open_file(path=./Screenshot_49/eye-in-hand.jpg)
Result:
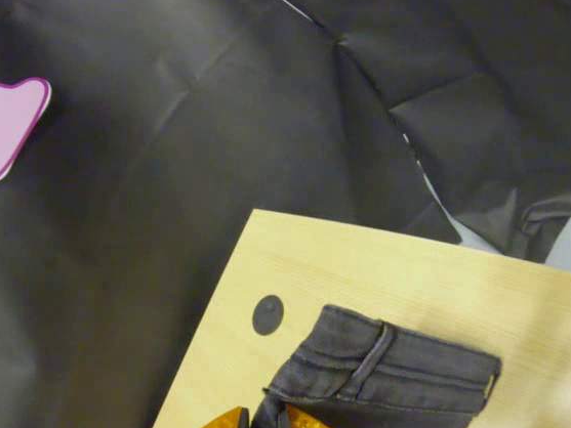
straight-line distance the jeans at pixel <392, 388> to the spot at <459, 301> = 138 mm
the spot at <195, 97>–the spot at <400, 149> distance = 522 mm
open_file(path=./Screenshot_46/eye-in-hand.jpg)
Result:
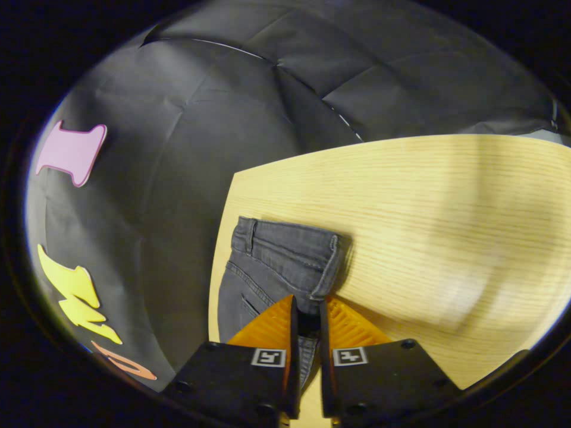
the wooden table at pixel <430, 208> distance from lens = 87 mm
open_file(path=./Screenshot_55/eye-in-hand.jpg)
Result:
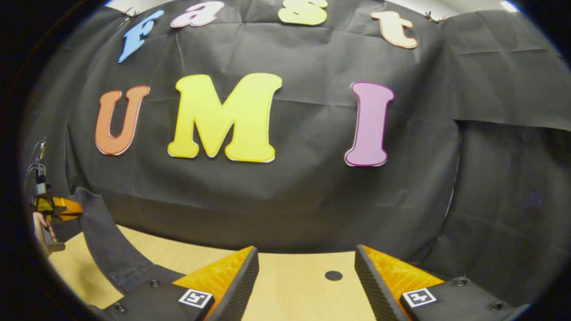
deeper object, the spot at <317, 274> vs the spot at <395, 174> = the spot at <395, 174>
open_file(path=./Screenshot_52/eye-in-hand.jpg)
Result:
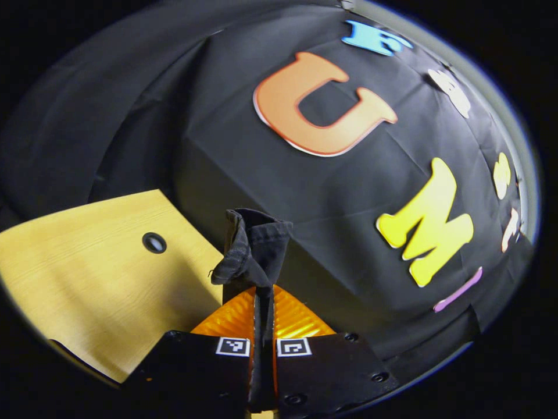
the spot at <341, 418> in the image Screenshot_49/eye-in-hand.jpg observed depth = 130 mm
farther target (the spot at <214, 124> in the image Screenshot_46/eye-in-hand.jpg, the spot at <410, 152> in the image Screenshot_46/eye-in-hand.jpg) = the spot at <214, 124> in the image Screenshot_46/eye-in-hand.jpg
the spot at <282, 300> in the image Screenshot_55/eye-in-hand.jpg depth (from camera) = 372 mm
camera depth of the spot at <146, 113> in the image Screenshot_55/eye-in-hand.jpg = 569 mm
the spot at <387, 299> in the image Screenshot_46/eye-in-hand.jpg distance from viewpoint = 94 mm
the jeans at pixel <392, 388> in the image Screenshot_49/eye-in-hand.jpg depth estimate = 137 mm
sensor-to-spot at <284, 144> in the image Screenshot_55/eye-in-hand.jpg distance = 599 mm
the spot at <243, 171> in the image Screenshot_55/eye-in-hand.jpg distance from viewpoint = 599 mm
